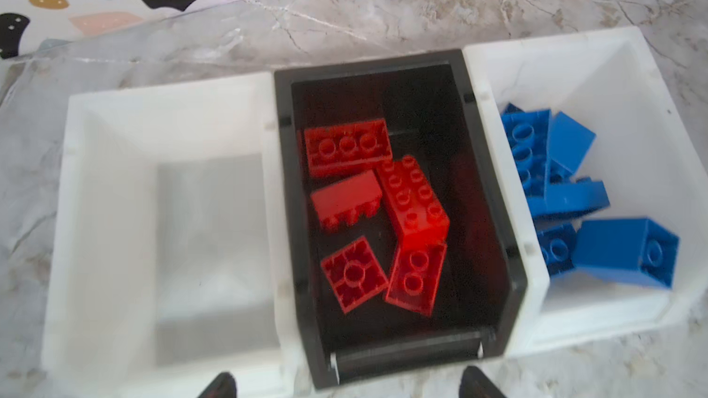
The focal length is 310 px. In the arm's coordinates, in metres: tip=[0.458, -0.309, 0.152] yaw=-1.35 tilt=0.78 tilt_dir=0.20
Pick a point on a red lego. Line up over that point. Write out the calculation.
Red lego: pixel (354, 272)
Going straight down, the gripper lands at: (340, 358)
Gap right in the picture ≈ 0.009 m
Gap up in the picture ≈ 0.046 m
Picture right, in the arm's axes = (cos(yaw), sin(yaw)) = (cos(-1.35), sin(-1.35)) = (0.219, -0.976)
Picture up, in the arm's axes = (-sin(yaw), cos(yaw)) = (0.976, 0.219)
Move = gap right × picture right + gap up × picture up = 0.009 × (0.219, -0.976) + 0.046 × (0.976, 0.219) = (0.047, 0.001) m
Target = tip + move = (0.458, -0.309) + (0.047, 0.001) = (0.505, -0.308) m
Length of the move = √(0.047² + 0.001²) = 0.047 m
Lined up to begin with (within 0.02 m)? 0.047 ≥ 0.02, so no
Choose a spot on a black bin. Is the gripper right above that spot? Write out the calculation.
Black bin: pixel (413, 91)
Going straight down, the gripper lands at: (340, 358)
Gap right in the picture ≈ 0.053 m
Gap up in the picture ≈ 0.161 m
Picture right, in the arm's axes = (cos(yaw), sin(yaw)) = (cos(-1.35), sin(-1.35)) = (0.219, -0.976)
Picture up, in the arm's axes = (-sin(yaw), cos(yaw)) = (0.976, 0.219)
Move = gap right × picture right + gap up × picture up = 0.053 × (0.219, -0.976) + 0.161 × (0.976, 0.219) = (0.169, -0.016) m
Target = tip + move = (0.458, -0.309) + (0.169, -0.016) = (0.627, -0.325) m
Length of the move = √(0.169² + (-0.016)²) = 0.170 m
Lined up (within 0.02 m)? 0.170 ≥ 0.02, so no
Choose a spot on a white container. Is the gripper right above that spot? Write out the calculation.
White container: pixel (170, 302)
Going straight down, the gripper lands at: (340, 358)
Gap right in the picture ≈ -0.124 m
Gap up in the picture ≈ 0.033 m
Picture right, in the arm's axes = (cos(yaw), sin(yaw)) = (cos(-1.35), sin(-1.35)) = (0.219, -0.976)
Picture up, in the arm's axes = (-sin(yaw), cos(yaw)) = (0.976, 0.219)
Move = gap right × picture right + gap up × picture up = -0.124 × (0.219, -0.976) + 0.033 × (0.976, 0.219) = (0.005, 0.128) m
Target = tip + move = (0.458, -0.309) + (0.005, 0.128) = (0.463, -0.181) m
Length of the move = √(0.005² + 0.128²) = 0.128 m
Lined up (within 0.02 m)? 0.128 ≥ 0.02, so no
